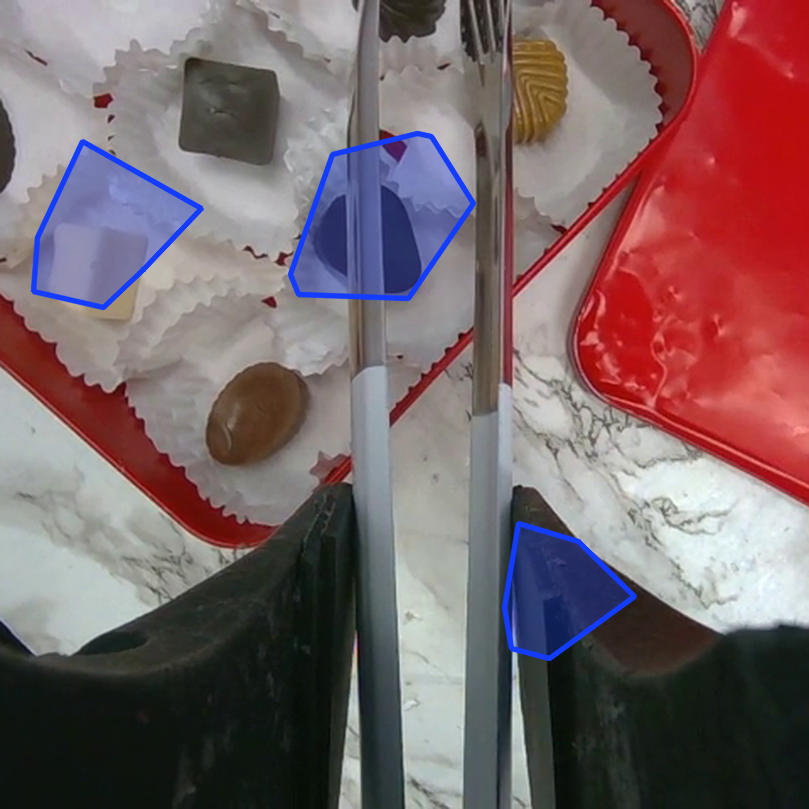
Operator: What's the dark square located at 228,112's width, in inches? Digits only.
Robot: 1.1
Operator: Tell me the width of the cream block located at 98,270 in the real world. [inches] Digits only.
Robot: 1.0
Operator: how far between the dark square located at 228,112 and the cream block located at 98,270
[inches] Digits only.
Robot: 2.4
